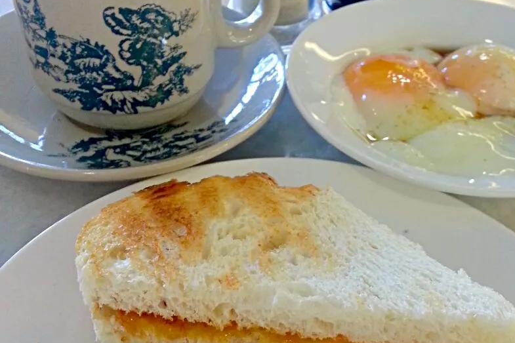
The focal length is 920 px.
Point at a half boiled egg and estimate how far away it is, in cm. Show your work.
Position in the image: (401, 96)
Edge pixels: (333, 81), (474, 113)
Span in pixels = sqrt((474 - 333)^2 + (113 - 81)^2) = 145 px
Actual span: about 6.0 cm
Depth = focal length * actual span / span in pixels = 920 * 6.0 / 145 = 38.1 cm
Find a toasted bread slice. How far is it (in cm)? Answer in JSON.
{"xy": [291, 291], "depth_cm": 29.8}
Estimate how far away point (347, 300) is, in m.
0.294
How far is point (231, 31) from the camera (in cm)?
36.7
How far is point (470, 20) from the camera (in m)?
0.417
